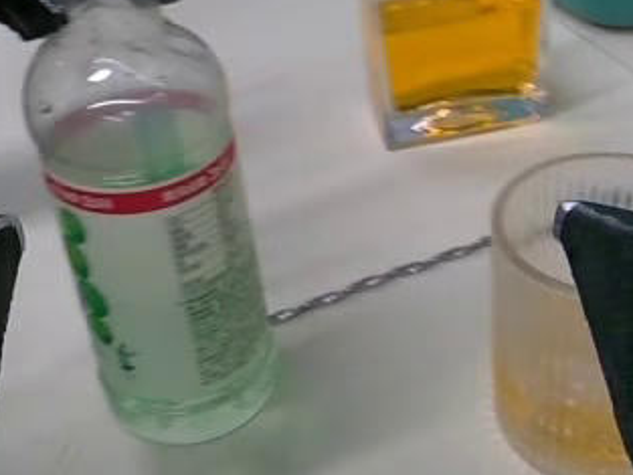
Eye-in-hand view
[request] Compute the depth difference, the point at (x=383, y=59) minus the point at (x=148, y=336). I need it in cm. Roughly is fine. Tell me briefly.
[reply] It's 17 centimeters farther away.
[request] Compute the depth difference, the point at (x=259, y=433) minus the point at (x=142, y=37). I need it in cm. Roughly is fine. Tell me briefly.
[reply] It's 11 centimeters farther away.
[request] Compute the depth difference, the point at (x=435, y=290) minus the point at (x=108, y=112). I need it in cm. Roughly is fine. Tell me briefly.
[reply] It's 15 centimeters farther away.
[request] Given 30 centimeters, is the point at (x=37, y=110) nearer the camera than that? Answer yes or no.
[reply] Yes.
